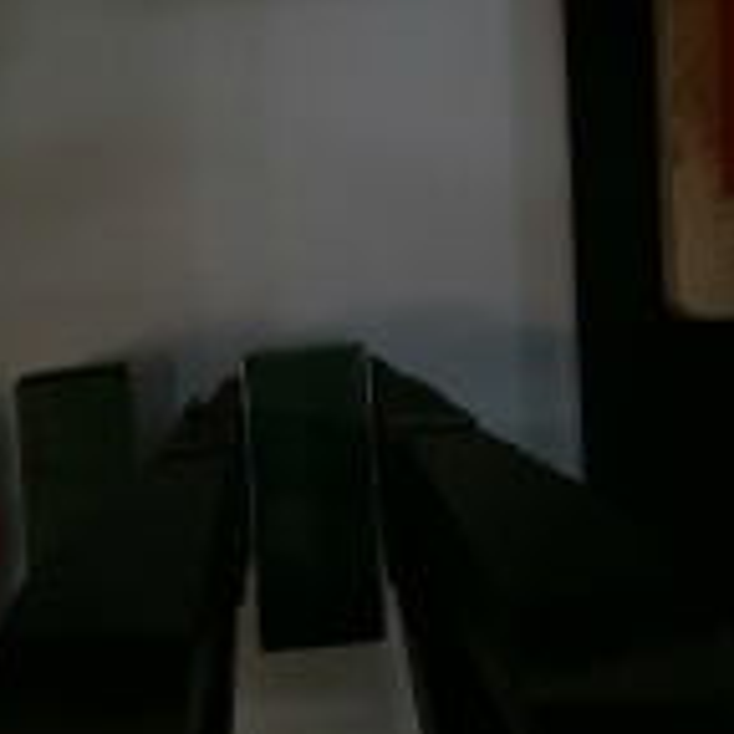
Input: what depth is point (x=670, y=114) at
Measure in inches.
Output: 6.3
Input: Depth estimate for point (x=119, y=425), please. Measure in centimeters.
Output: 12.7
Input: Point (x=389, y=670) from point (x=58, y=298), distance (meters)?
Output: 0.089
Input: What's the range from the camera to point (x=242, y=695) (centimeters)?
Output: 16.4
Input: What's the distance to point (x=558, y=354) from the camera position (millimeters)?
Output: 165
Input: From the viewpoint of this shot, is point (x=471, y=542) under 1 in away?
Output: no
